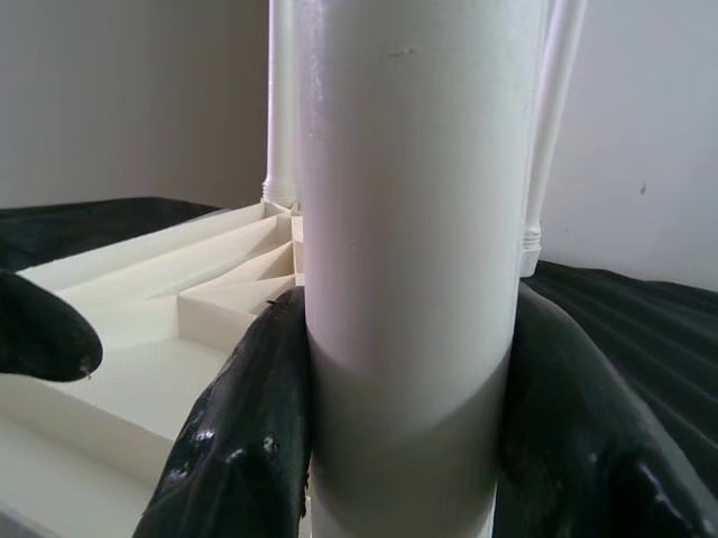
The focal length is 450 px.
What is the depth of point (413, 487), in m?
0.070
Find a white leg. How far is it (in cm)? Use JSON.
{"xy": [417, 86], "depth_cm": 5.6}
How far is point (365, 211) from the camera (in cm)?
6.1
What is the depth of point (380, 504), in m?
0.072
